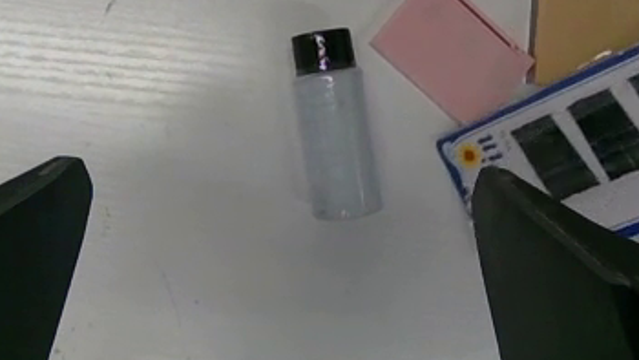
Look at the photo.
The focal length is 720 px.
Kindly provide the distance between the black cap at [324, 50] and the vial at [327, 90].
0.019 meters.
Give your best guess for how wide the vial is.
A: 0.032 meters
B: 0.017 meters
A: 0.032 meters
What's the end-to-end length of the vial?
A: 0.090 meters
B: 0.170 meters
A: 0.090 meters
